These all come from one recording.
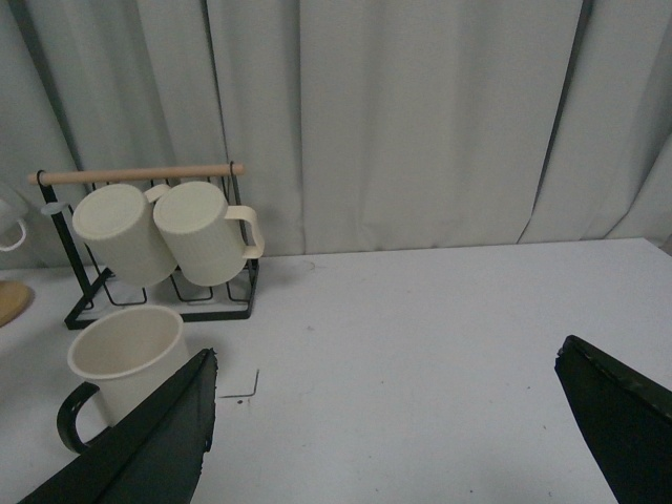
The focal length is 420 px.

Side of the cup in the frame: left.
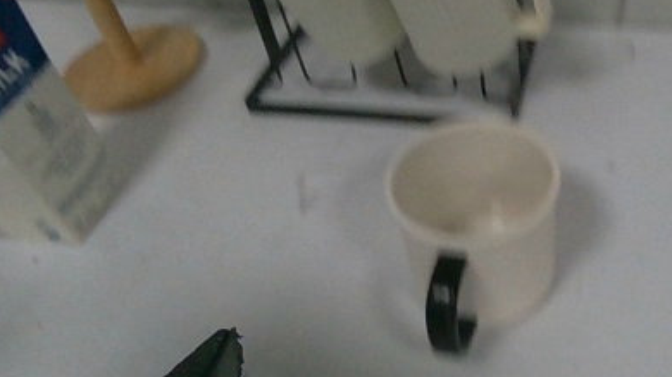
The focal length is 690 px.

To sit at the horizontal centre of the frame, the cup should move left.
